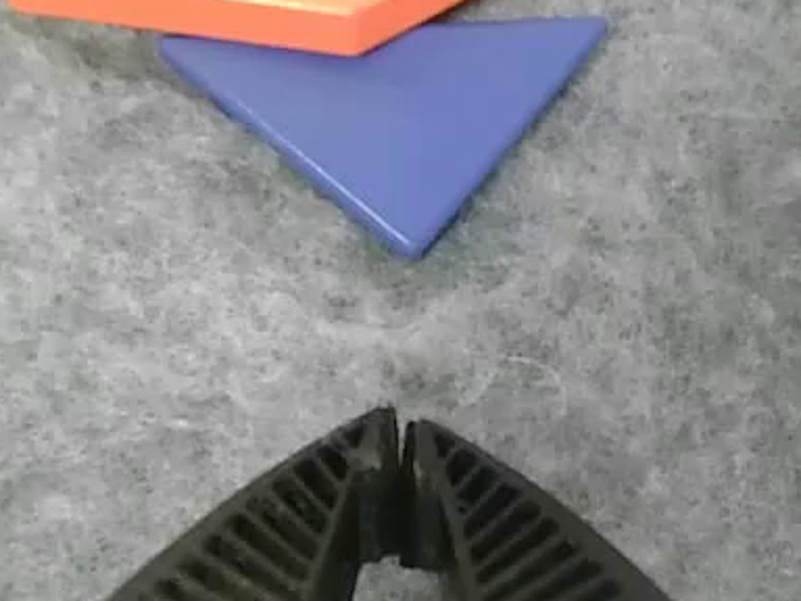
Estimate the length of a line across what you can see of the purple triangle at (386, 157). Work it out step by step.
Real size ≈ 2.9 cm
Edge pixels: (381, 46), (391, 246)
Apparent size = √((391 − 381)² + (246 − 46)²) = 200 px
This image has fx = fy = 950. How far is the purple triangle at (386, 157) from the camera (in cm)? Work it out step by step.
Depth = focal length × real size ÷ apparent size = 950 × 2.9 ÷ 200 = 13.8 cm
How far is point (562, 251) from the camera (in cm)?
14.1
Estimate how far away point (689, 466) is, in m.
0.138
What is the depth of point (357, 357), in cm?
13.7
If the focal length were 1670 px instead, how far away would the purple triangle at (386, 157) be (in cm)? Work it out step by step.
Depth = focal length × real size ÷ apparent size = 1670 × 2.9 ÷ 200 = 24.2 cm
